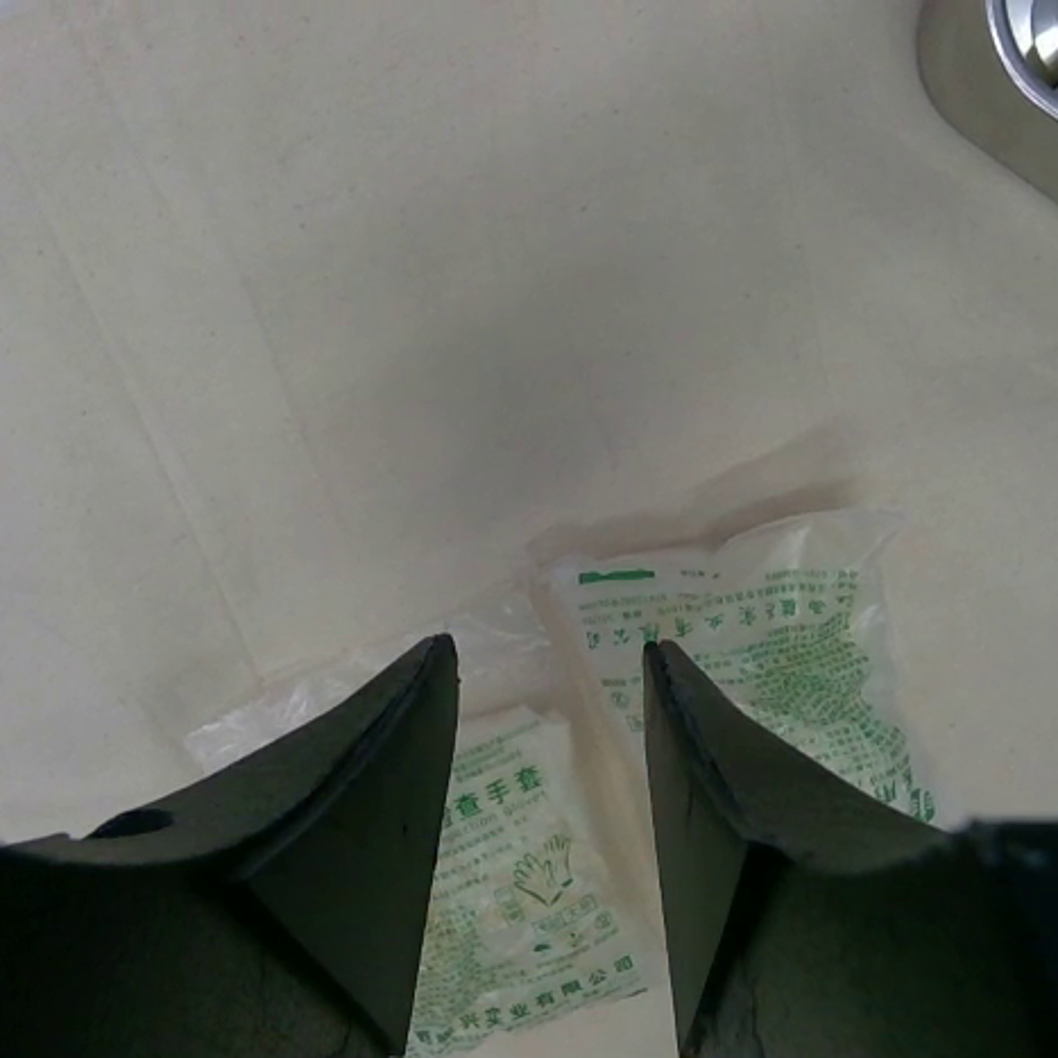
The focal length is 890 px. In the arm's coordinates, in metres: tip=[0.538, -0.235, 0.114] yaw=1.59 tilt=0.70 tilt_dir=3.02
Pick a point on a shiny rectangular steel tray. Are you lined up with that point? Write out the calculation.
Shiny rectangular steel tray: at (997, 57)
Spot straight below the gripper: (528, 556)
Error right in the picture ≈ 0.111 m
Error up in the picture ≈ 0.122 m
Picture right, in the arm's axes = (cos(yaw), sin(yaw)) = (cos(1.59), sin(1.59)) = (-0.019, 1.000)
Picture up, in the arm's axes = (-sin(yaw), cos(yaw)) = (-1.000, -0.019)
Move = error right · picture right + error up · picture up = 0.111 · (-0.019, 1.000) + 0.122 · (-1.000, -0.019) = (-0.124, 0.109) m
New position = tip + move = (0.538, -0.235) + (-0.124, 0.109) = (0.414, -0.126) m
Length of the move = √((-0.124)² + 0.109²) = 0.165 m
Lined up (within 0.02 m)? 0.165 ≥ 0.02, so no
